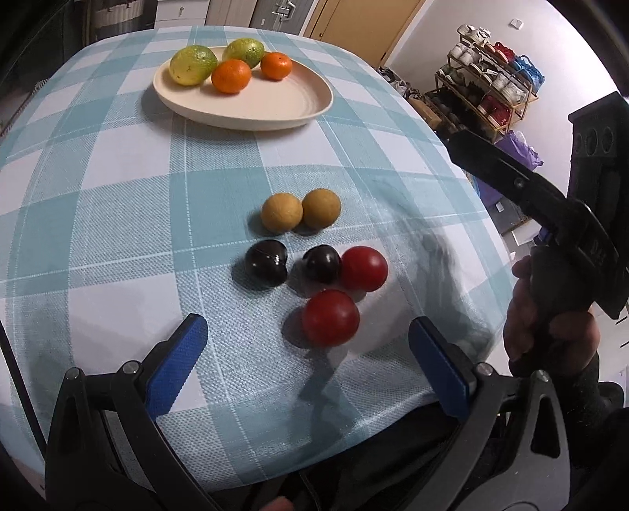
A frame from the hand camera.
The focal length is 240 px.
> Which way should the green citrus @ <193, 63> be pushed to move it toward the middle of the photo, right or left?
right
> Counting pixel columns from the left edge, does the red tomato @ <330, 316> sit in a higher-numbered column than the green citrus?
yes
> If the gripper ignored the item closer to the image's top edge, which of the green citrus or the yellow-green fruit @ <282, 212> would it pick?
the yellow-green fruit
